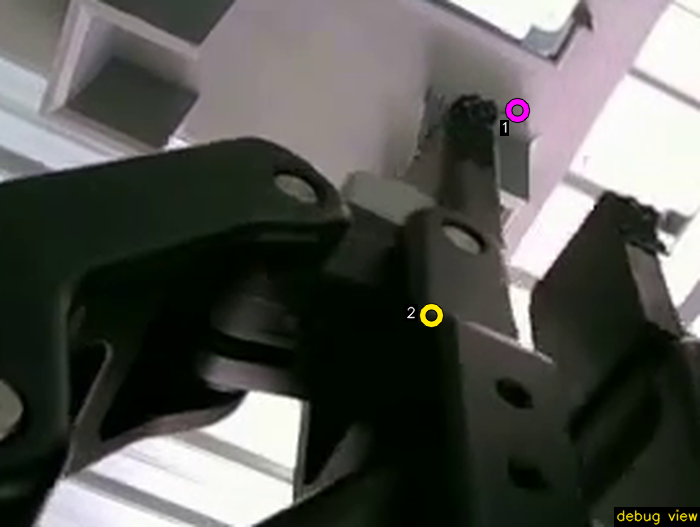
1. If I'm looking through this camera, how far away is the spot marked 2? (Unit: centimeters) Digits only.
10.0
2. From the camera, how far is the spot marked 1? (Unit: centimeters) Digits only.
30.0
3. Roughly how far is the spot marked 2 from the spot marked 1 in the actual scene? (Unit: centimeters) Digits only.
21.0
